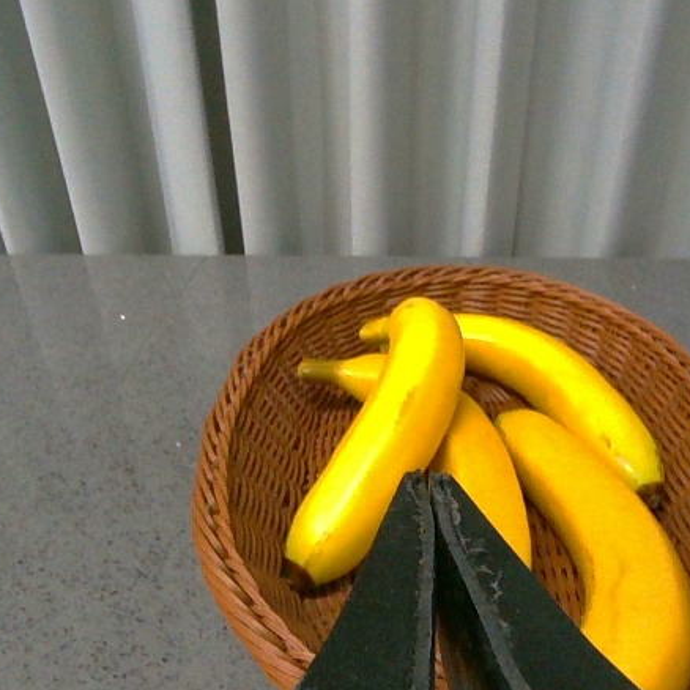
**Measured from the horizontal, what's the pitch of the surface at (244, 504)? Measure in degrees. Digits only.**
63

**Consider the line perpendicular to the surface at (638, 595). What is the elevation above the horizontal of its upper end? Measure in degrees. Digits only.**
84

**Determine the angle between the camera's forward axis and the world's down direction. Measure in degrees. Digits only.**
59

